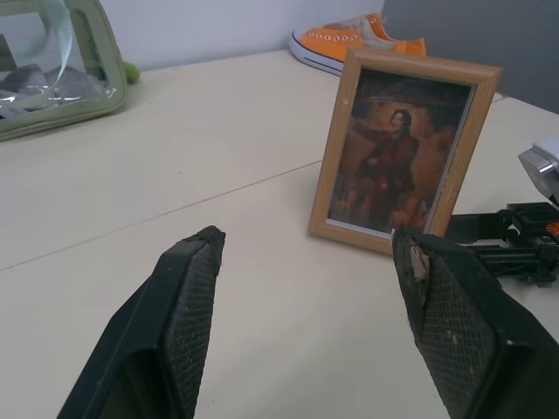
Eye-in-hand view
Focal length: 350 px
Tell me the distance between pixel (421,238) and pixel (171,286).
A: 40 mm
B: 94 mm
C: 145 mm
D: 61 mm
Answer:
D: 61 mm
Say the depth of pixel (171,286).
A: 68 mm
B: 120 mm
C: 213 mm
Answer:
A: 68 mm
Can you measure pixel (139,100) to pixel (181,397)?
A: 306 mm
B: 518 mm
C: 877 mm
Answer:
B: 518 mm
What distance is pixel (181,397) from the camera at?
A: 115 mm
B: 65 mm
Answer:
B: 65 mm
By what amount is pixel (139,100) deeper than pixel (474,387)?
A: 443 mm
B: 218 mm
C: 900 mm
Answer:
A: 443 mm
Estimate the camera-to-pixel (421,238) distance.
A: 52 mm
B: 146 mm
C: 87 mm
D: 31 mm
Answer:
C: 87 mm
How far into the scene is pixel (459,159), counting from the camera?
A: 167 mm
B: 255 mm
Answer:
B: 255 mm
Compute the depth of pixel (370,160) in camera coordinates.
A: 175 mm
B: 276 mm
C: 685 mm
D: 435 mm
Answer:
B: 276 mm
